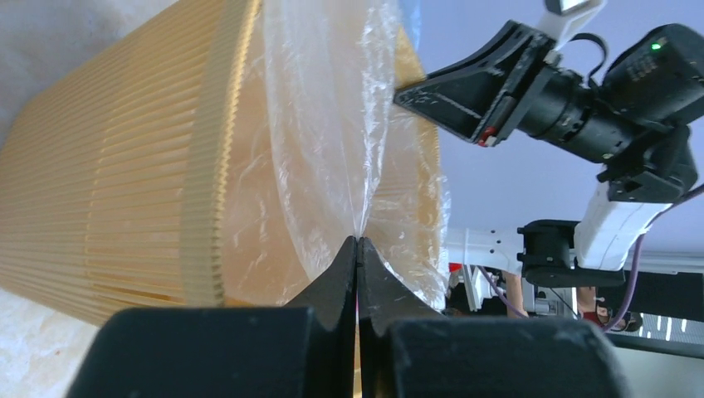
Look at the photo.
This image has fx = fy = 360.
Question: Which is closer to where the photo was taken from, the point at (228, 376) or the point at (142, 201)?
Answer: The point at (228, 376) is in front.

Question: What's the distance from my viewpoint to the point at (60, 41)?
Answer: About 0.335m from the camera.

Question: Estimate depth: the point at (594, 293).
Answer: The camera is 0.969m from the point at (594, 293).

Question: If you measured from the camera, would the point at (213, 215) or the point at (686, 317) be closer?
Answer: That would be the point at (213, 215).

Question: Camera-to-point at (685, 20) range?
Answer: Around 0.575m.

